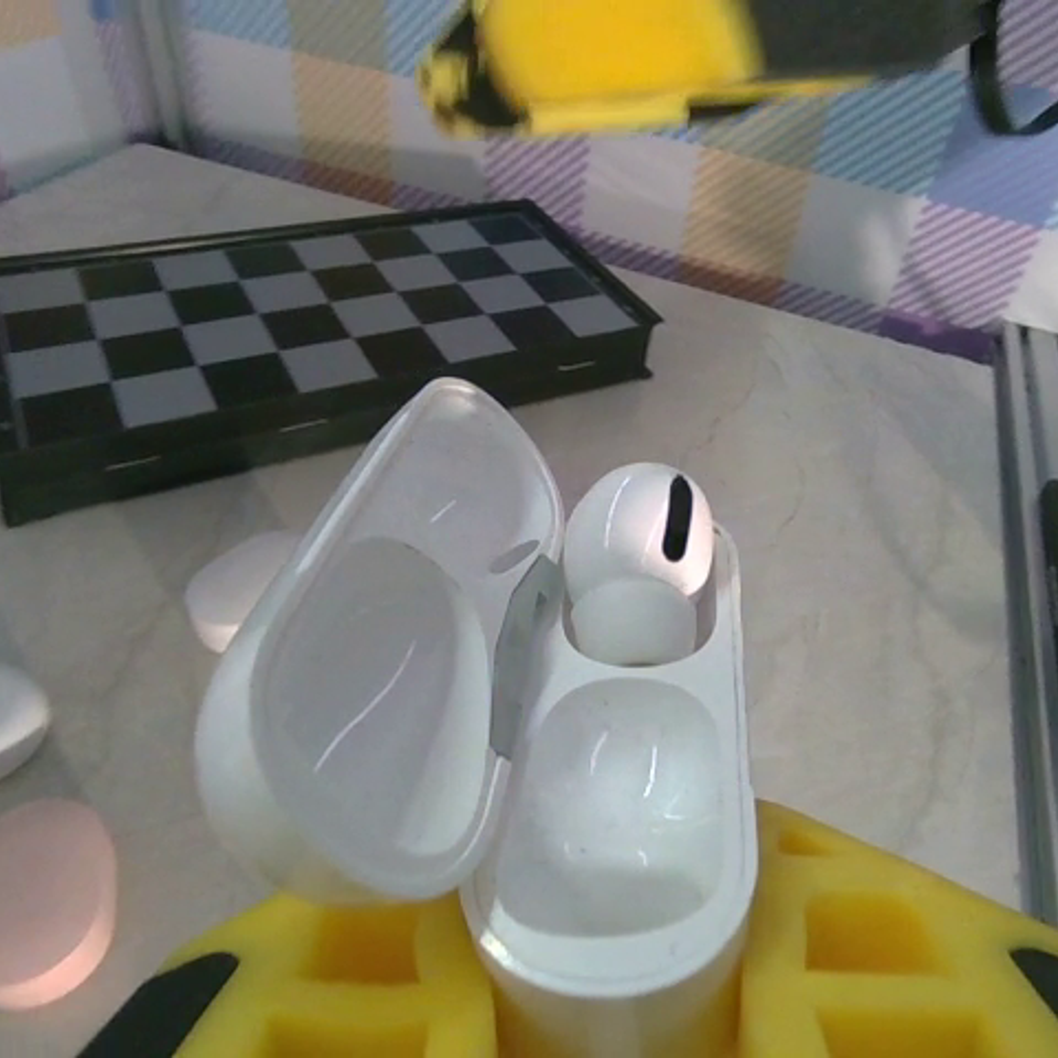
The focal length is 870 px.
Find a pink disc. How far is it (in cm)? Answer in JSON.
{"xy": [36, 880], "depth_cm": 26.0}
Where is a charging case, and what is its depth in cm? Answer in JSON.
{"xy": [413, 739], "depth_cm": 6.2}
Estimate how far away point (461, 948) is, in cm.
6.1
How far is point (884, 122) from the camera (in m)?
0.618
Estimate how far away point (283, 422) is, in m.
0.430
